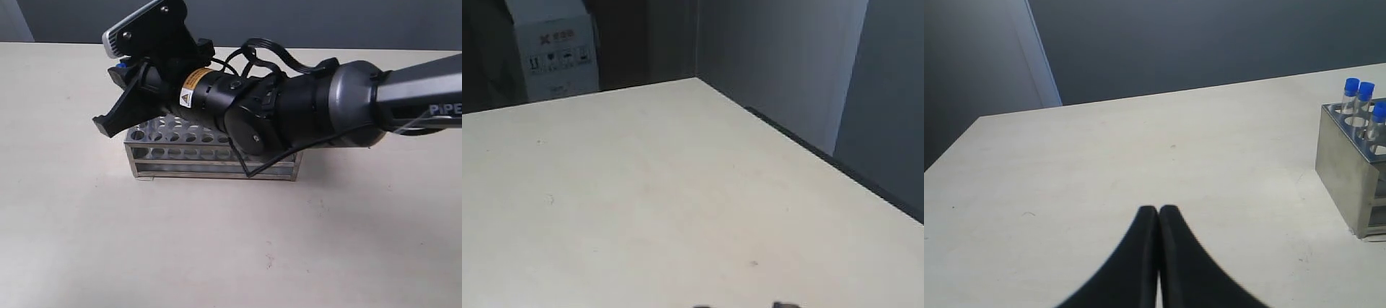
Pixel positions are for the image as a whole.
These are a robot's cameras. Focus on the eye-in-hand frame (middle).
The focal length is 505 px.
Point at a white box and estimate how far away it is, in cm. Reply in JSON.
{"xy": [549, 43], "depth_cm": 128.2}
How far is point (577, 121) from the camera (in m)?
0.640
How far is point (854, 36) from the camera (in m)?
0.947
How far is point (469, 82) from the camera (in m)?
1.523
